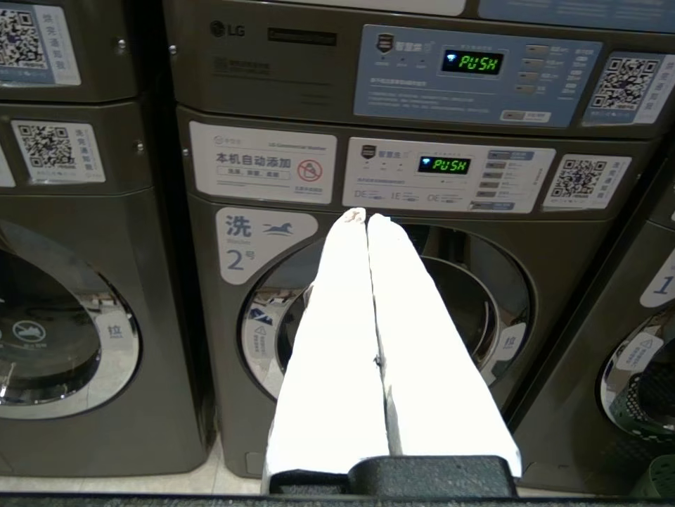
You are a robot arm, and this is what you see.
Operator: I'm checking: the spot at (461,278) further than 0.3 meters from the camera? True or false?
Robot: True.
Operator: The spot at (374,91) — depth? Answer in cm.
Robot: 54.3 centimeters.
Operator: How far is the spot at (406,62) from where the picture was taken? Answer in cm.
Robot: 52.2 centimeters.
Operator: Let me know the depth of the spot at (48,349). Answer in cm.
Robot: 83.1 centimeters.
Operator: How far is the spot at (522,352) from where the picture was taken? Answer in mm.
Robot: 893 millimeters.
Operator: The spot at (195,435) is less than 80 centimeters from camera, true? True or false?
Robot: False.
